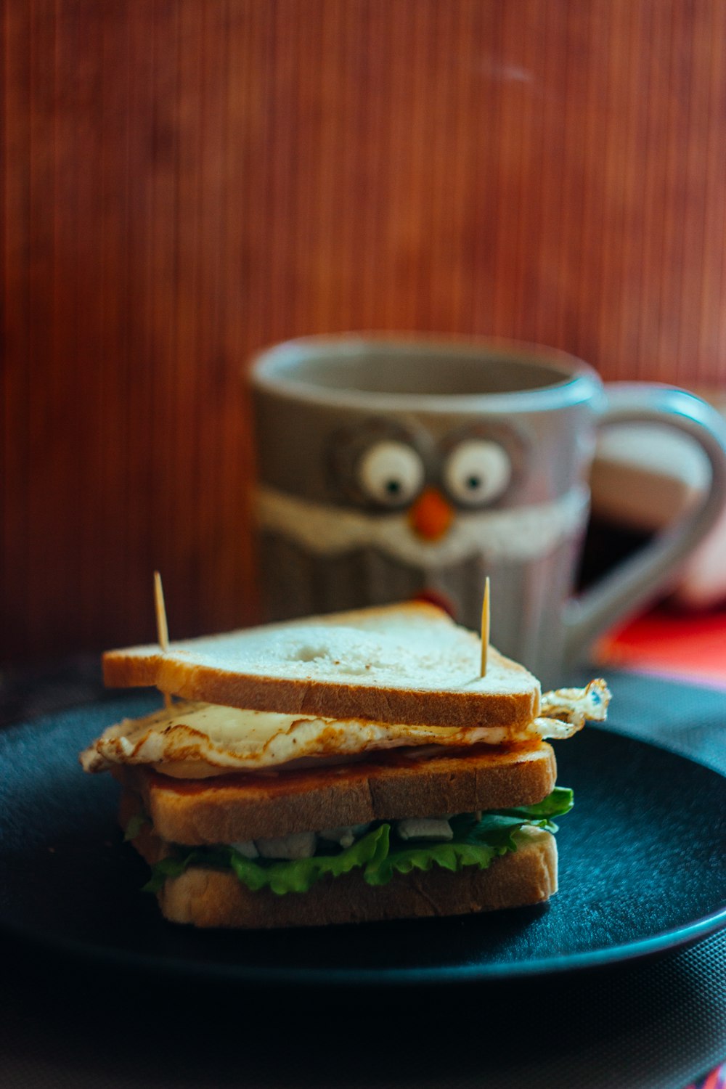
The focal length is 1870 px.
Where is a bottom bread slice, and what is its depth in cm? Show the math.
Pixel: (362, 896)
Endpoints: (163, 910), (555, 877)
Size in the image = sqrt((555 - 163)**2 + (910 - 877)**2) = 393 px
True size ~ 10.2 cm
Depth = focal length * true size / size in the image = 1870 * 10.2 / 393 = 48.5 cm
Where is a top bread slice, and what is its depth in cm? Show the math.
Pixel: (342, 671)
Endpoints: (104, 661), (534, 677)
Size in the image = sqrt((534 - 104)**2 + (677 - 661)**2) = 430 px
True size ~ 11.9 cm
Depth = focal length * true size / size in the image = 1870 * 11.9 / 430 = 51.8 cm
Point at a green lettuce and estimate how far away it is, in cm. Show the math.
Pixel: (375, 851)
Endpoints: (147, 884), (571, 806)
Size in the image = sqrt((571 - 147)**2 + (884 - 806)**2) = 431 px
True size ~ 11.3 cm
Depth = focal length * true size / size in the image = 1870 * 11.3 / 431 = 49.0 cm
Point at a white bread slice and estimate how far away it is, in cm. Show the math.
Pixel: (339, 794)
Endpoints: (133, 810), (554, 775)
Size in the image = sqrt((554 - 133)**2 + (810 - 775)**2) = 422 px
True size ~ 11.2 cm
Depth = focal length * true size / size in the image = 1870 * 11.2 / 422 = 49.6 cm
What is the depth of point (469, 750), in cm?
51.2
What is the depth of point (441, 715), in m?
0.499
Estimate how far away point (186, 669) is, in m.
0.504
